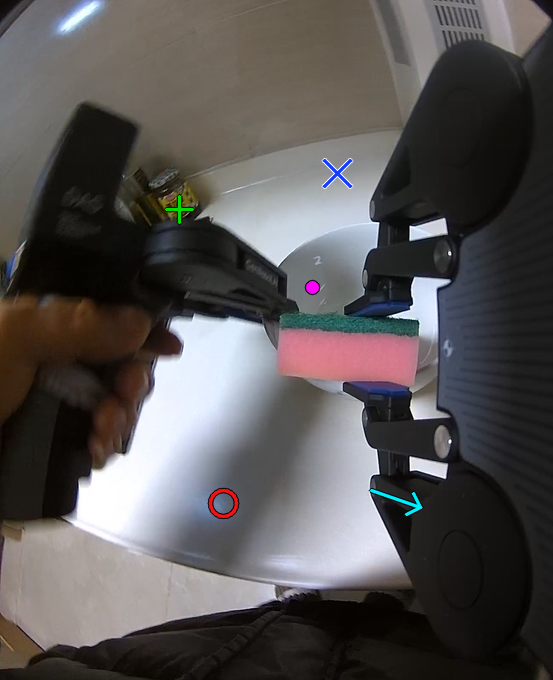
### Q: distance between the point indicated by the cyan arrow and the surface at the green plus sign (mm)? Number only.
612

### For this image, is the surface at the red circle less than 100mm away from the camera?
no

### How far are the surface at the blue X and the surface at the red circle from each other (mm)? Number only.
522

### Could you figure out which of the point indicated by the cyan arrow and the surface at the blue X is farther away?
surface at the blue X

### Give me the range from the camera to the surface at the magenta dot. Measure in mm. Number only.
309

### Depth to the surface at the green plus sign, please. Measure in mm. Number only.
551

